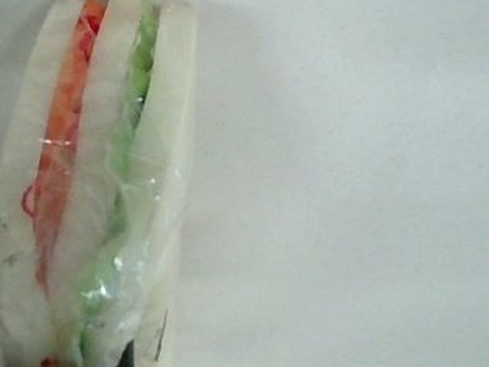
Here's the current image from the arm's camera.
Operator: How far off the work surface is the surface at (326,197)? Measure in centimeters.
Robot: It's 0.0 cm up.
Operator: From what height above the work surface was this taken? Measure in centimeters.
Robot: It's 22.7 cm up.
